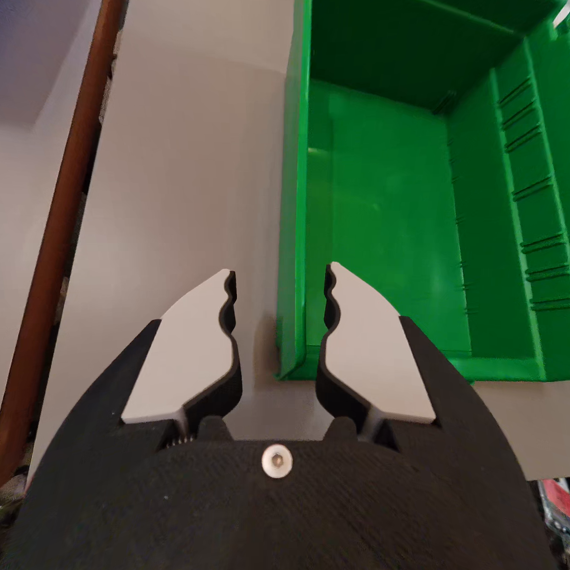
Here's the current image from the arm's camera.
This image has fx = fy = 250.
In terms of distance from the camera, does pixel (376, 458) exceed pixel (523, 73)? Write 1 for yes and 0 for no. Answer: 0
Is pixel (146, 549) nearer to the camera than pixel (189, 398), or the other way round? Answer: Pixel (146, 549)
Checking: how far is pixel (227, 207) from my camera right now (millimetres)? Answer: 212 mm
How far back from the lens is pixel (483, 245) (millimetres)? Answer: 237 mm
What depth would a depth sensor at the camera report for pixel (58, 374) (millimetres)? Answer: 161 mm
